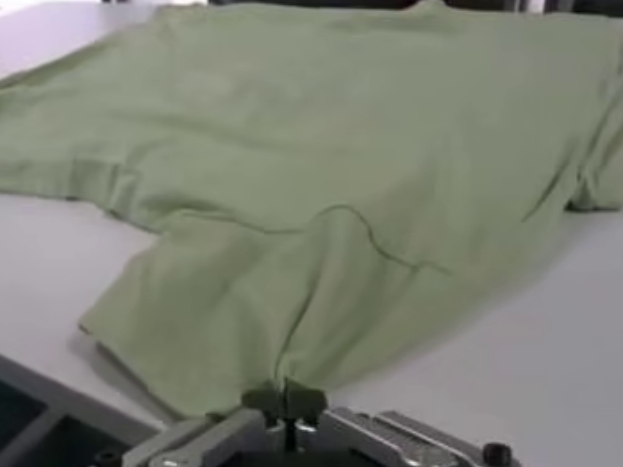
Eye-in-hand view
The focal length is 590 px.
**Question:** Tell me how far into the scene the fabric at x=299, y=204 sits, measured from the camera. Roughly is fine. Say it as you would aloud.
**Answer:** three hundred forty-eight millimetres

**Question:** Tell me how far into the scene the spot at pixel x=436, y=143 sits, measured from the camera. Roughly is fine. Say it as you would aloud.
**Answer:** three hundred ninety-nine millimetres

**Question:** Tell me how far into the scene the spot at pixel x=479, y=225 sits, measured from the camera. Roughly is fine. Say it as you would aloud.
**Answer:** three hundred twenty-eight millimetres

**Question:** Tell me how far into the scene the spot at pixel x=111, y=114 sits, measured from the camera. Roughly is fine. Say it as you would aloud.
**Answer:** four hundred eighty-five millimetres

